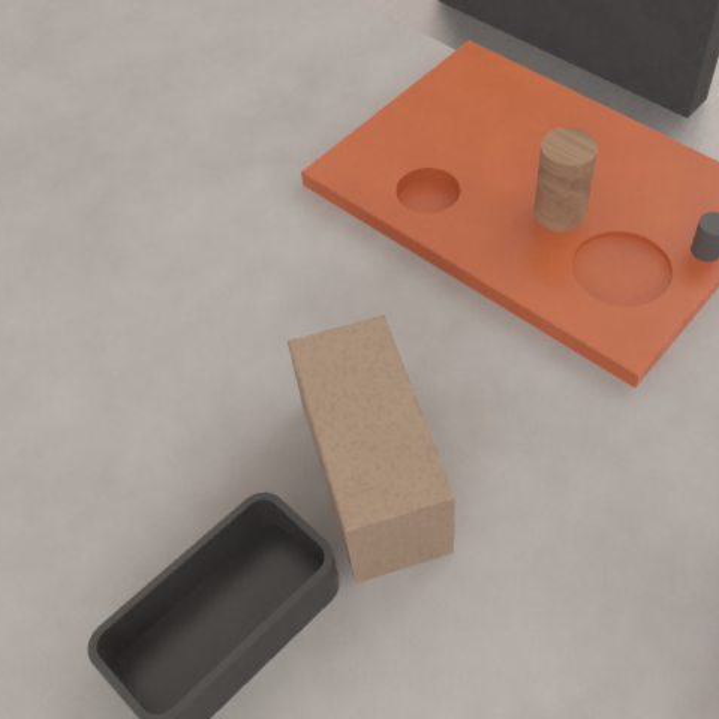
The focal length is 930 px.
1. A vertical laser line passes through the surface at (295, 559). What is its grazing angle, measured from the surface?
90°
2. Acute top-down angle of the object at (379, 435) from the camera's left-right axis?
74°
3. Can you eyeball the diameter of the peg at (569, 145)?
2.5 cm
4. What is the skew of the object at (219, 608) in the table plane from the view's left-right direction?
44°
